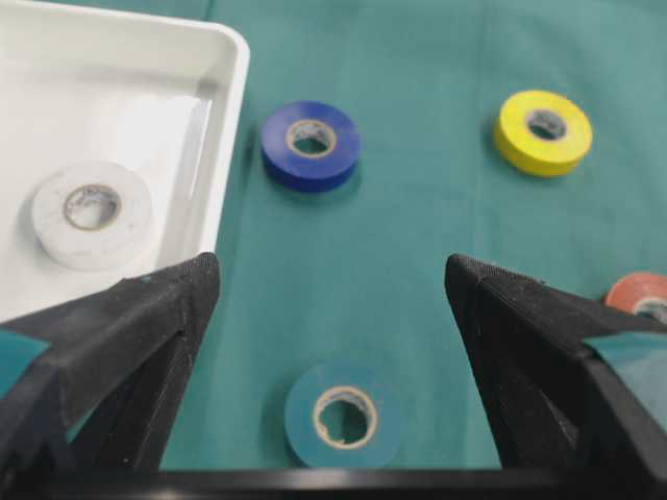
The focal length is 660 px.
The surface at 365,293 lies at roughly 45.3cm from the camera.
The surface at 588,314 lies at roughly 11.2cm from the camera.
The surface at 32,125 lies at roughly 49.1cm from the camera.
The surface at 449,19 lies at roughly 60.2cm from the camera.
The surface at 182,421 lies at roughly 39.6cm from the camera.
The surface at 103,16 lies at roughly 50.1cm from the camera.
